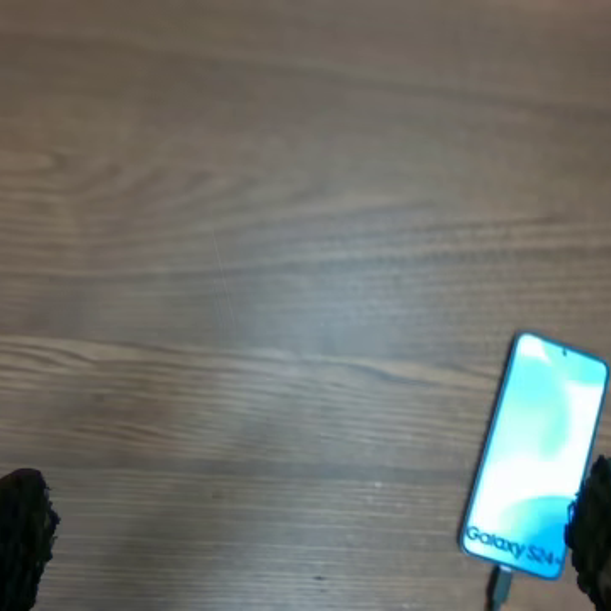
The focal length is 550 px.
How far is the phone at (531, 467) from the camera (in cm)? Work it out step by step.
Real size ~ 15.9 cm
Endpoints: (508, 566), (561, 345)
Size in the image = sqrt((561 - 508)**2 + (566 - 345)**2) = 227 px
Depth = focal length * real size / size in the image = 550 * 15.9 / 227 = 38.5 cm
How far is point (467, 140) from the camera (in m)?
0.423
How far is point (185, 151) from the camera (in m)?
0.387
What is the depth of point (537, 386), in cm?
39.4
